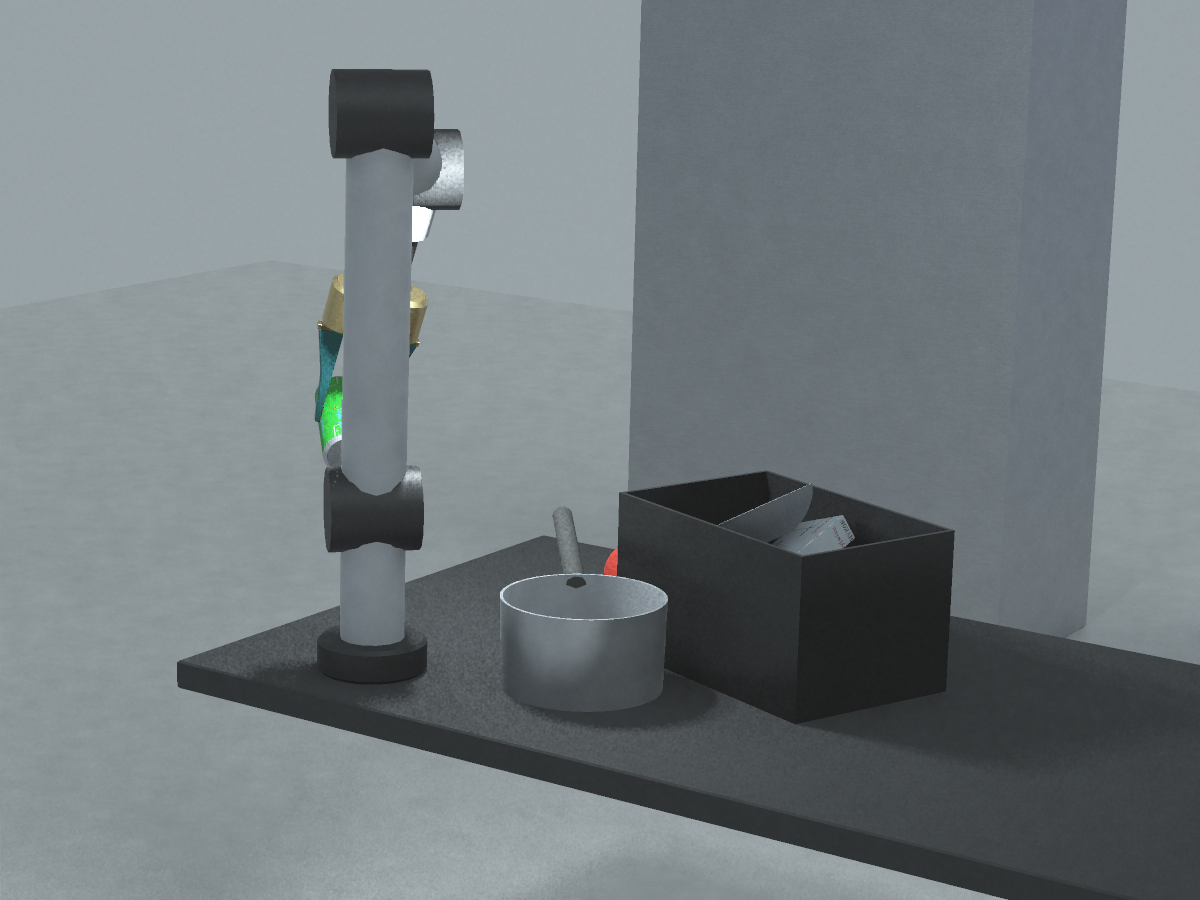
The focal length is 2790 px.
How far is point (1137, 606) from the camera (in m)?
5.401
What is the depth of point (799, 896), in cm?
391.4
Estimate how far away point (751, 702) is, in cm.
278.5
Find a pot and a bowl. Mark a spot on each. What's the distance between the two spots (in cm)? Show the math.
Pot: pixel (581, 647), depth ≈ 273.7 cm
Bowl: pixel (773, 516), depth ≈ 282.9 cm
Gap across the image ≈ 23.2 cm
Depth gap = 282.9 - 273.7 = 9.2 cm
Straight-line distance = sqrt(gap across the image^2 + depth gap^2) = sqrt(23.2^2 + 9.2^2) = 25.0 cm
